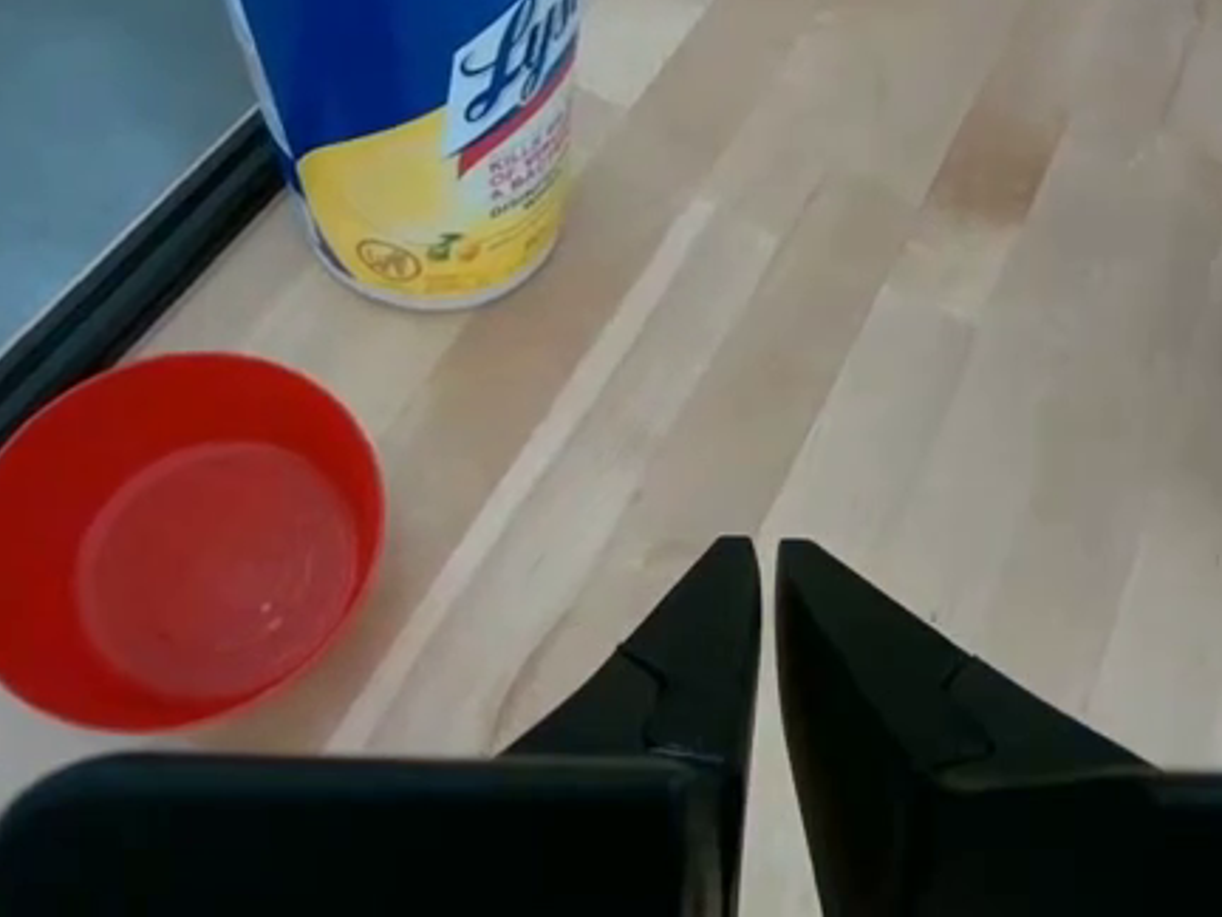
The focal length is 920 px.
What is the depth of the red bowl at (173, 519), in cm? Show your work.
True size ≈ 11.6 cm
Edge pixels: (118, 369), (220, 710)
Apparent size = √((220 - 118)² + (710 - 369)²) = 356 px
Depth = focal length × true size / apparent size = 920 × 11.6 / 356 = 30.0 cm
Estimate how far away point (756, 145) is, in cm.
43.0
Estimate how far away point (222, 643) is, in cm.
30.3
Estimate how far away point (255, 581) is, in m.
0.31
